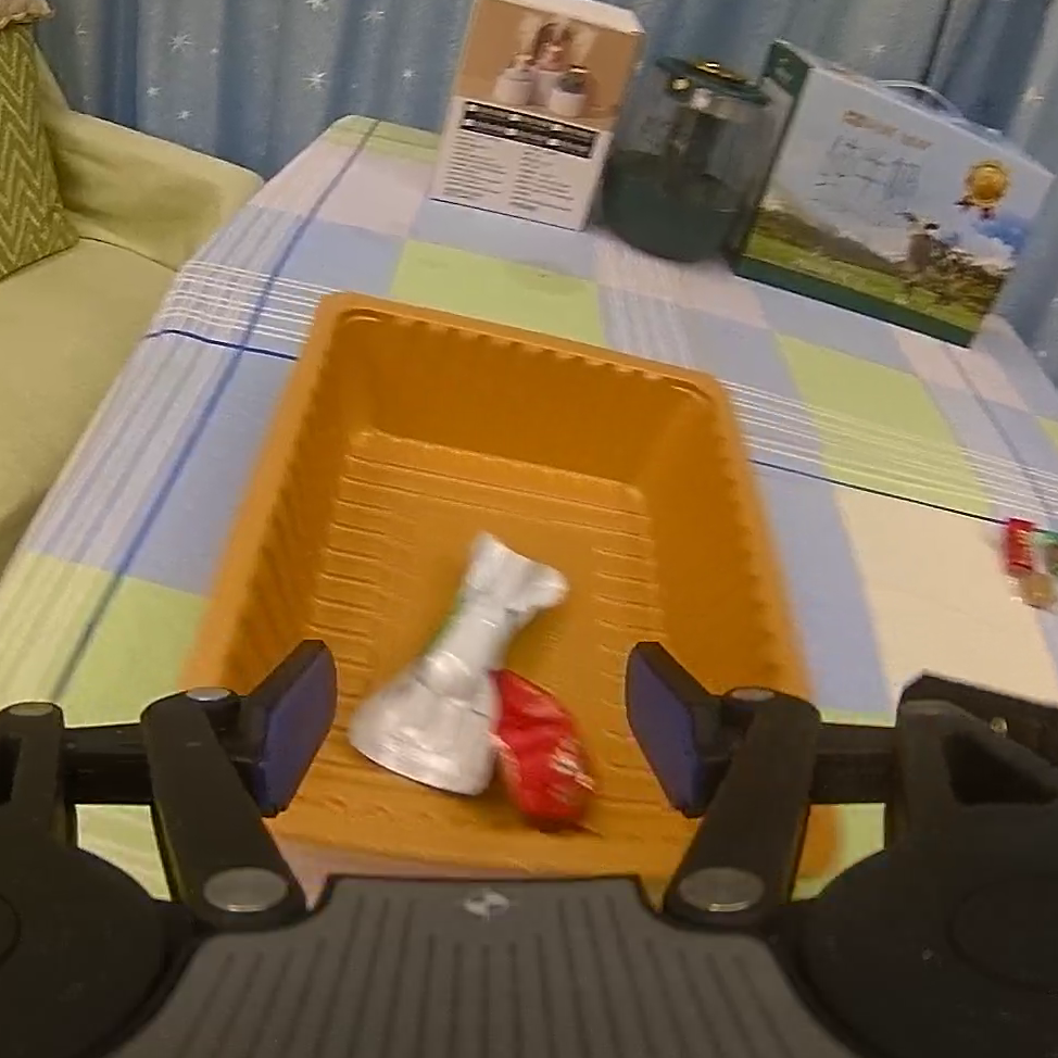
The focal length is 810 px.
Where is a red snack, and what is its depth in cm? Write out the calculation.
Location: (544, 766)
Edges: (498, 759), (576, 733)
Apparent size = sqrt((576 - 498)^2 + (759 - 733)^2) = 82 px
Real size: about 2.8 cm
Depth = focal length * real size / apparent size = 810 * 2.8 / 82 = 27.7 cm
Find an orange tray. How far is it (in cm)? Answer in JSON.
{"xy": [424, 432], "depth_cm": 42.3}
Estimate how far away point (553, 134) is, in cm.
61.9
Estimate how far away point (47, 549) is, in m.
0.319
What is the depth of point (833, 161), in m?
0.611
